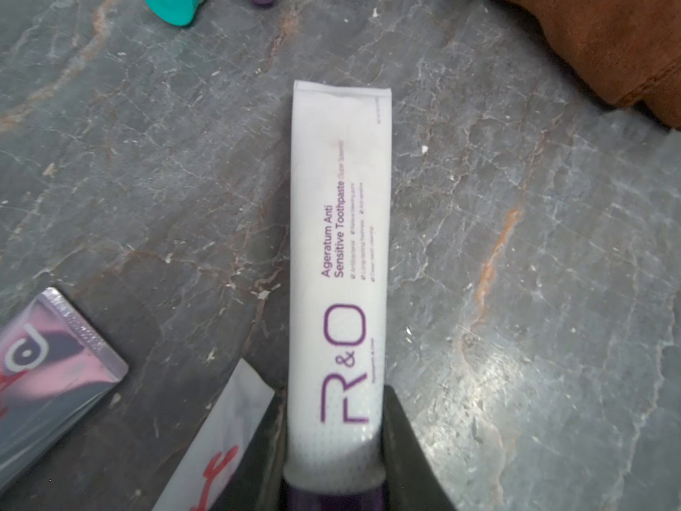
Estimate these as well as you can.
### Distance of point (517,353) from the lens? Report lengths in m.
0.130 m

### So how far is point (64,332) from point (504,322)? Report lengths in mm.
192 mm

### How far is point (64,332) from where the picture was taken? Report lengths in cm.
11.7 cm

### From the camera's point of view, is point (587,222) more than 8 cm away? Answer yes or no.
yes

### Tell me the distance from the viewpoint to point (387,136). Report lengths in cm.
11.7 cm

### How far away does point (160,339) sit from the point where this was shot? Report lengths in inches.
4.8 in

